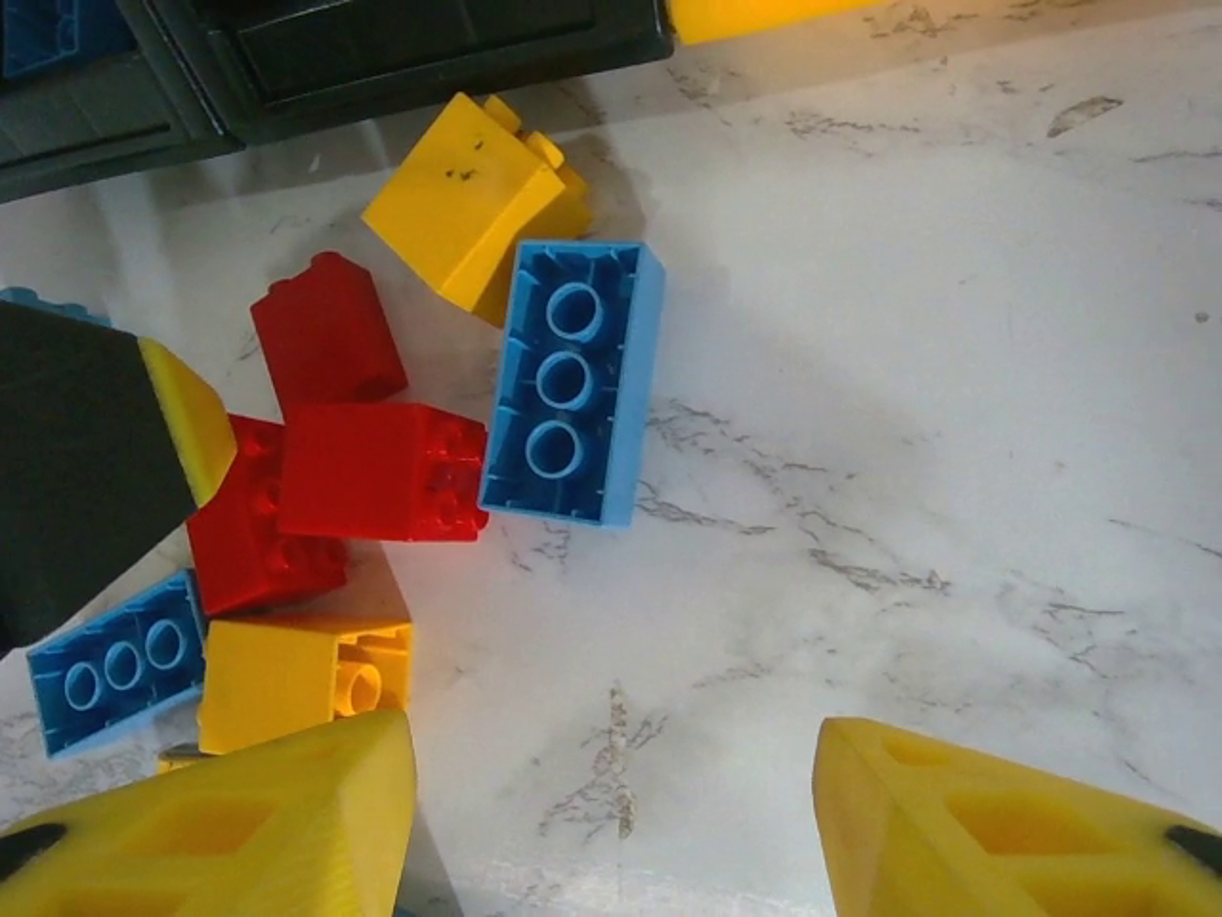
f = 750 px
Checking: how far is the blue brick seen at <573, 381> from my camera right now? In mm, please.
roughly 176 millimetres
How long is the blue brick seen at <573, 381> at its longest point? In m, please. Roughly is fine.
roughly 0.06 metres
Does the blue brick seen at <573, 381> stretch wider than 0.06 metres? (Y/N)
N
